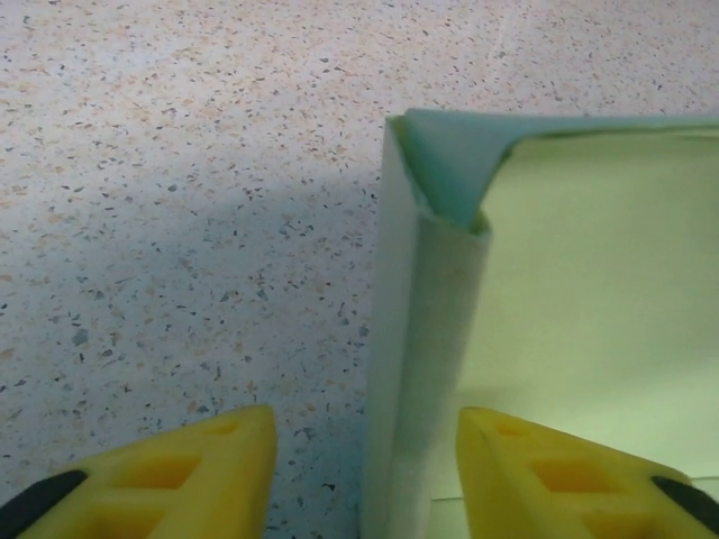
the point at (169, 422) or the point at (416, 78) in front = point at (169, 422)
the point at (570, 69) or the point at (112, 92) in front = point at (112, 92)
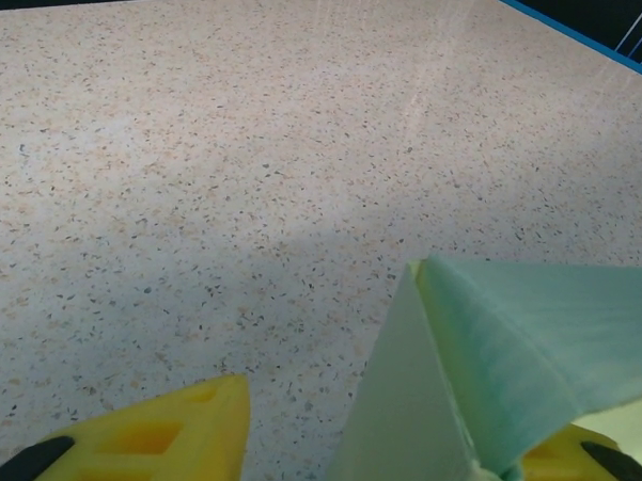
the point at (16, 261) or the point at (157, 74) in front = point at (16, 261)
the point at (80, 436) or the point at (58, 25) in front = point at (80, 436)
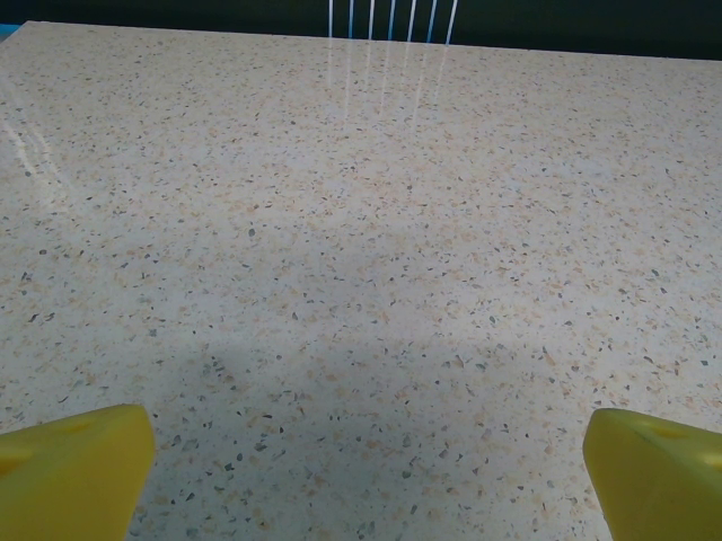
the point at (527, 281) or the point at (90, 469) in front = point at (90, 469)
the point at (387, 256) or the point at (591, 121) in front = point at (387, 256)
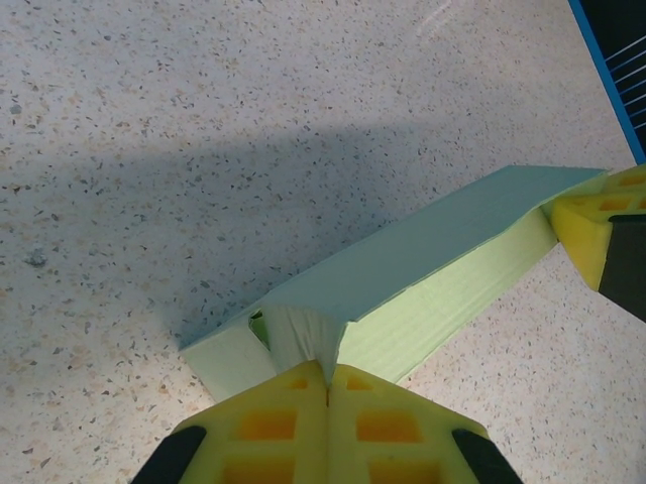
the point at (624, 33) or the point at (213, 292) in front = point at (213, 292)
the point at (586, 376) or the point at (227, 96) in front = point at (227, 96)
